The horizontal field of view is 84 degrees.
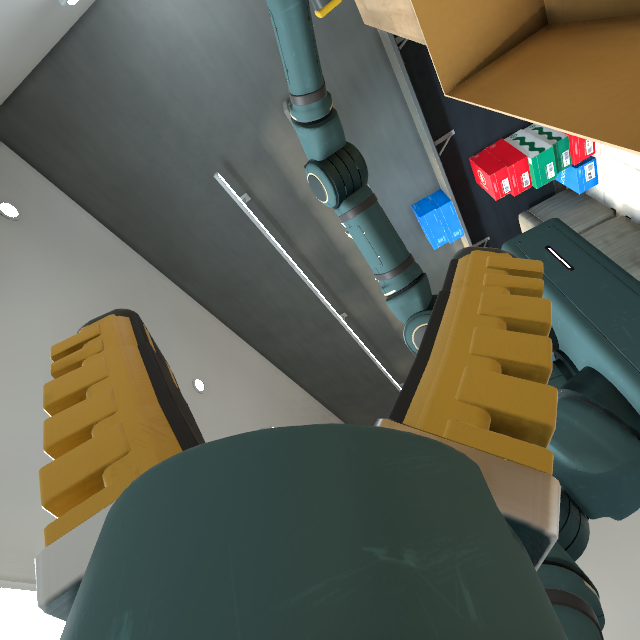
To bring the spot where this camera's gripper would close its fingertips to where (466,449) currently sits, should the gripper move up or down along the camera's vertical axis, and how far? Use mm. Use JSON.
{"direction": "down", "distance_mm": 19}

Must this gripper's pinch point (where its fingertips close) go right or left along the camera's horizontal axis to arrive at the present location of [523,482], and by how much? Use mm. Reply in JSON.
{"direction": "right", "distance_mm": 36}

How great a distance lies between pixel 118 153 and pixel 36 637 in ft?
7.225

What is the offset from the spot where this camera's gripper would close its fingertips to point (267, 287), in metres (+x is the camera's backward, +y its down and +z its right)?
(-2.708, -0.259, -0.410)

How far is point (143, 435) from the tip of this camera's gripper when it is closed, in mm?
59

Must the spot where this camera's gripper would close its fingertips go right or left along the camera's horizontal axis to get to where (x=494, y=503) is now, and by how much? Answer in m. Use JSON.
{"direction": "right", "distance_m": 0.031}

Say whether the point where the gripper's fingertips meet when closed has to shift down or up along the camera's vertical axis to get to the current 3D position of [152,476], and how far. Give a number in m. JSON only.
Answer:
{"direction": "down", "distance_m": 0.019}

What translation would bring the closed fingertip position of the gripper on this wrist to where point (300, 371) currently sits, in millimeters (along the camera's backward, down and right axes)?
(-3460, 516, -189)

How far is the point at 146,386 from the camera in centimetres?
8.4

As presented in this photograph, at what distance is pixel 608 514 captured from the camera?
0.444m

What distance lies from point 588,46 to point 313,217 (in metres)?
2.264

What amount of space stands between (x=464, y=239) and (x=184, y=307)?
2123mm

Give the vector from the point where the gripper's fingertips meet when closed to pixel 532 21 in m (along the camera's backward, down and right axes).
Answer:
(-0.235, -0.297, 0.218)

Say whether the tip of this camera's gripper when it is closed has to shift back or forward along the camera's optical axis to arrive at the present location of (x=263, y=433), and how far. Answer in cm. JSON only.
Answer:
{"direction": "back", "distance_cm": 7.3}

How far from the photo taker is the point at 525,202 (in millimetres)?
2563

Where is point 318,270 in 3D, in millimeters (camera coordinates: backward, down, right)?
(-2769, -385, -12)

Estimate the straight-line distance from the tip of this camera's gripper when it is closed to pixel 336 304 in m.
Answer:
2.915

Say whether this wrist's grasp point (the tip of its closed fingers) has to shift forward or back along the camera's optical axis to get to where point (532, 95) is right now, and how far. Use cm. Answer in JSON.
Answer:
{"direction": "forward", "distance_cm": 14.9}

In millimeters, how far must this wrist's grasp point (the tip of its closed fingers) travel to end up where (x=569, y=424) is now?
491

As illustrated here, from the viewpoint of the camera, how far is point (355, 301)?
3026 millimetres
